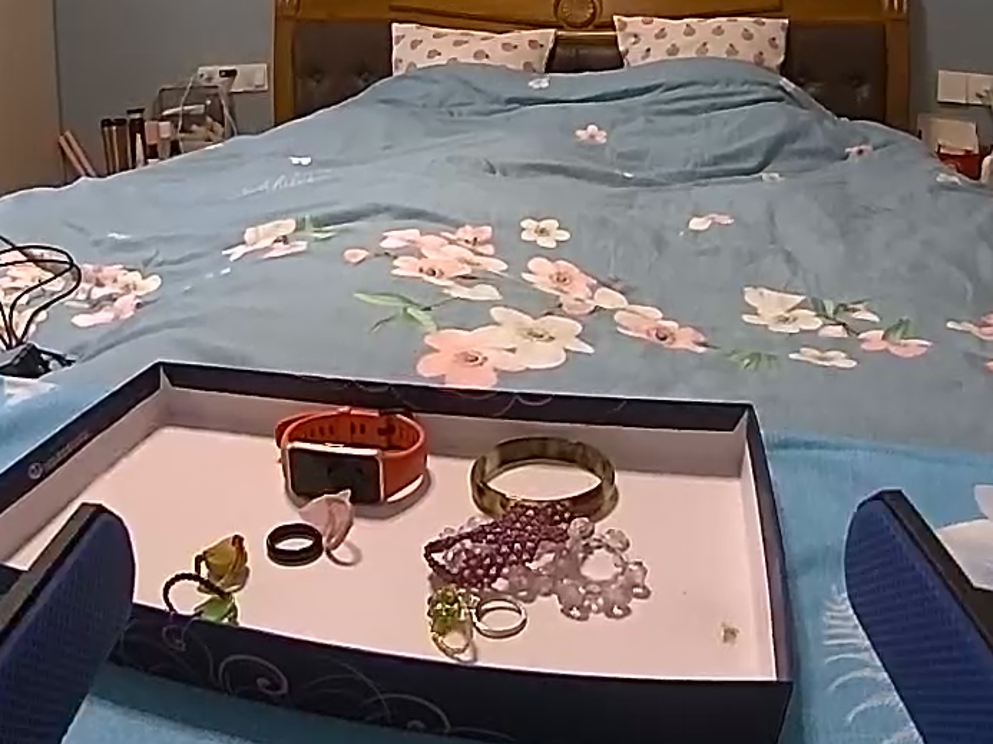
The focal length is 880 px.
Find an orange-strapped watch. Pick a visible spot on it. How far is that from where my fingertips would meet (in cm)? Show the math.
Where the fingertips would meet: at (492, 509), depth ≈ 12.9 cm
Orange-strapped watch: at (333, 466), depth ≈ 36.0 cm
Ahead = object depth - fingertip depth = 36.0 - 12.9 = 23.1 cm
Right of the fingertips ≈ -6.5 cm
Down from the fingertips ≈ 4.7 cm
Distance = √(ahead² + right² + down²) = √(23.1² + (-6.5)² + 4.7²) = 24.5 cm
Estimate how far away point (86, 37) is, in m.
2.79
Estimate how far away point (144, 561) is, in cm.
31.7
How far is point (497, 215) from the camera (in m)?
1.07
